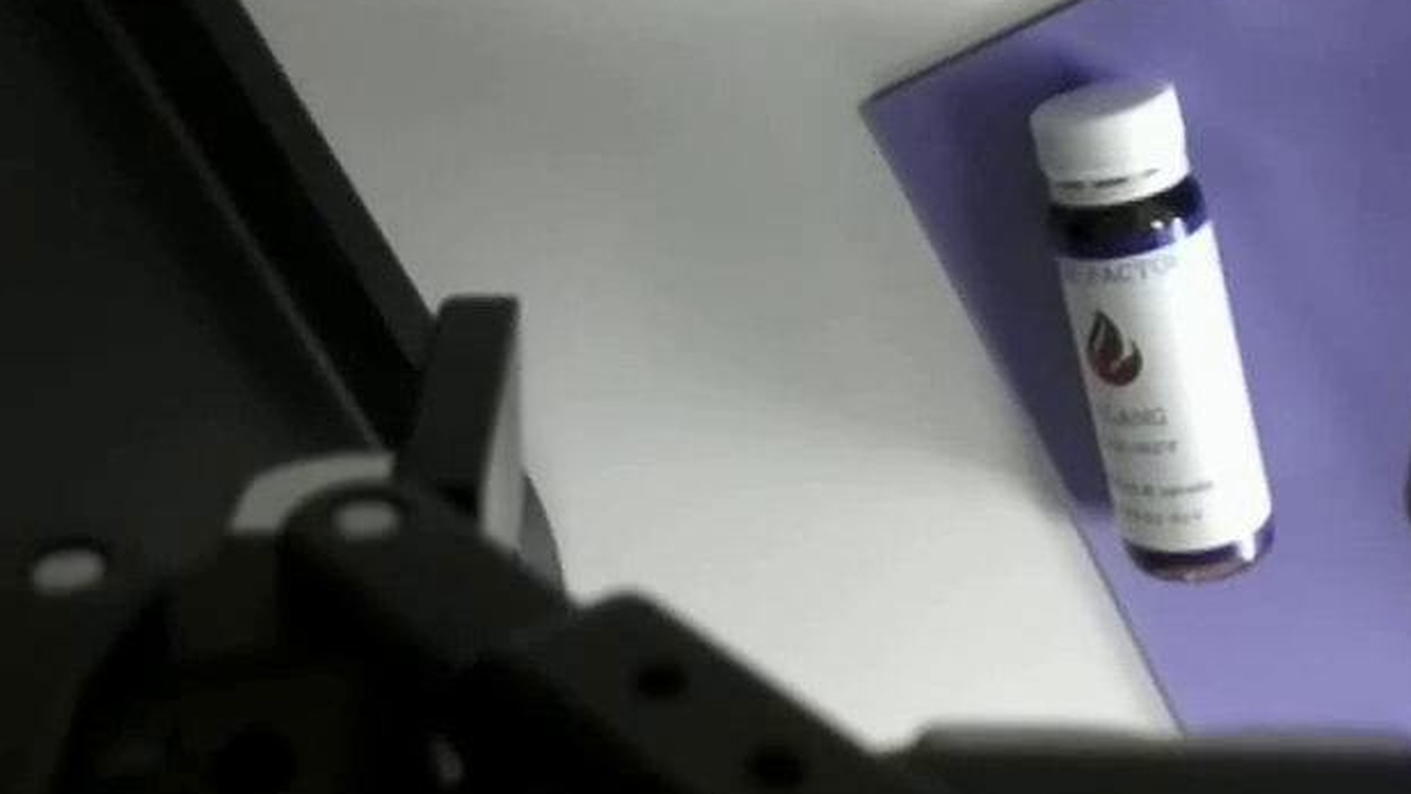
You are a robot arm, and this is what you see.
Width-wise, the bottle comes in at 0.024 m.
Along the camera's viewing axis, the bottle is 0.248 m out.
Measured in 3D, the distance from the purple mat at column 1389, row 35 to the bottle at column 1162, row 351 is 0.060 m.
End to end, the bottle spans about 0.079 m.
